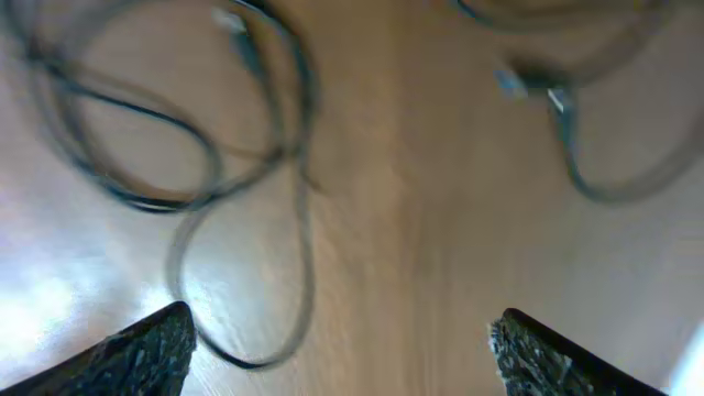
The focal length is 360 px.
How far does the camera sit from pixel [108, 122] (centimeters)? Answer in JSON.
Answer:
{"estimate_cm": 17.4}
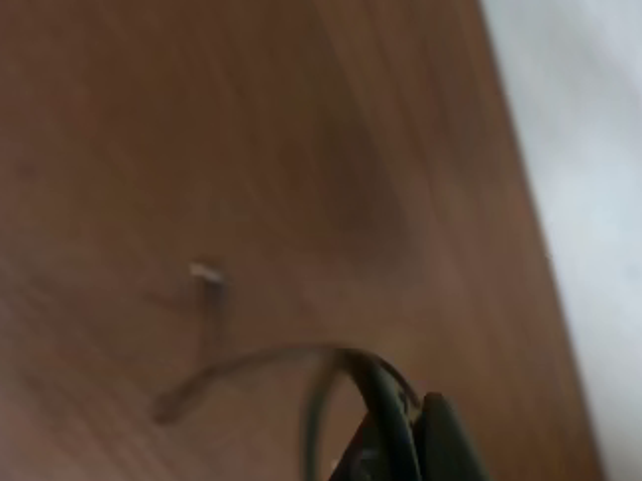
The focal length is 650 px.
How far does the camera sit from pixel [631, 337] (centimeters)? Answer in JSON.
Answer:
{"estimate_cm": 65.5}
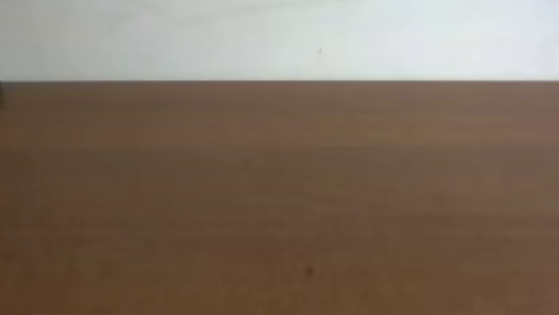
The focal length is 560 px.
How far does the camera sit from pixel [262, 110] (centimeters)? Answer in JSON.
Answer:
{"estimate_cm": 56.6}
